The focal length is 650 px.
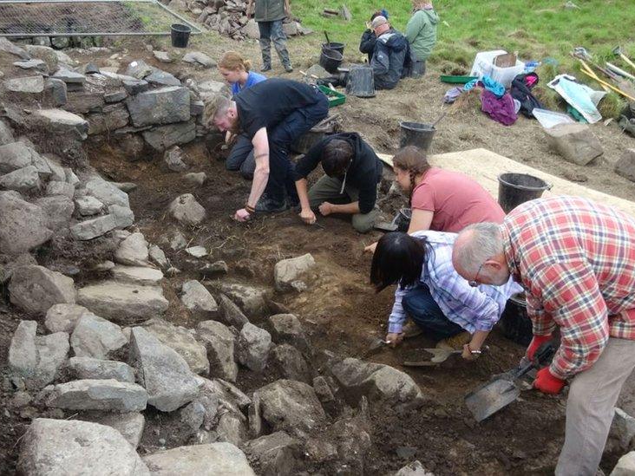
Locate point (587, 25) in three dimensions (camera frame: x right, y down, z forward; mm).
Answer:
(5798, -4565, 14162)

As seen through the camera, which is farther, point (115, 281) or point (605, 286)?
point (115, 281)

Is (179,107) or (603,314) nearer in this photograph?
(603,314)

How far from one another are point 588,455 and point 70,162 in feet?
15.8

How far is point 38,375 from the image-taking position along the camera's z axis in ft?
9.47

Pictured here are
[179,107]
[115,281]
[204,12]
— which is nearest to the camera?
[115,281]

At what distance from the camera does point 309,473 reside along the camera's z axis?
3.15 m

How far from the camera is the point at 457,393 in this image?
394 cm

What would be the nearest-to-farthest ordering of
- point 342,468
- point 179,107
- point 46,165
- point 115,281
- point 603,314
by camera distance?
point 603,314, point 342,468, point 115,281, point 46,165, point 179,107

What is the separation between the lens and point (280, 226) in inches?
232

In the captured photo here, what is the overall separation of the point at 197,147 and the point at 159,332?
3940 mm

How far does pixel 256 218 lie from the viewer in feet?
19.9

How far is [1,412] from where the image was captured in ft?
8.61

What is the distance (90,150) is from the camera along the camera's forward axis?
6.81 metres

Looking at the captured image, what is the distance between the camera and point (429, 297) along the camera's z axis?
4.07 m

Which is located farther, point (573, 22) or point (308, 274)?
point (573, 22)

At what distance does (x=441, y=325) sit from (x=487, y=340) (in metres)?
0.48

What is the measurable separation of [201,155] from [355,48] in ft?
18.9

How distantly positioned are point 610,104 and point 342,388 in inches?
319

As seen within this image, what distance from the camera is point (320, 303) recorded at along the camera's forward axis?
15.6 feet

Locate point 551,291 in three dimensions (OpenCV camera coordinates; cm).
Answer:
(95, 22, 267)

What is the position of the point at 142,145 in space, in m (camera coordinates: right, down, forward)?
(-1.92, -1.02, 7.11)

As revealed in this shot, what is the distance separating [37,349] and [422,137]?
504 cm
